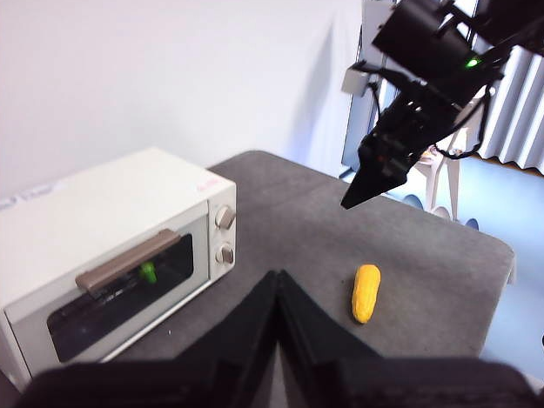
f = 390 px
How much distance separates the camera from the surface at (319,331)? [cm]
8.8 cm

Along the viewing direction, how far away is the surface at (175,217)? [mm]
561 mm

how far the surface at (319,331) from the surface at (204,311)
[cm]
62.8 cm

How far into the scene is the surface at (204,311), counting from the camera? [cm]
68.3 cm

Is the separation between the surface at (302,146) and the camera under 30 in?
no

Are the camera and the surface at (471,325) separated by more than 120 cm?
no

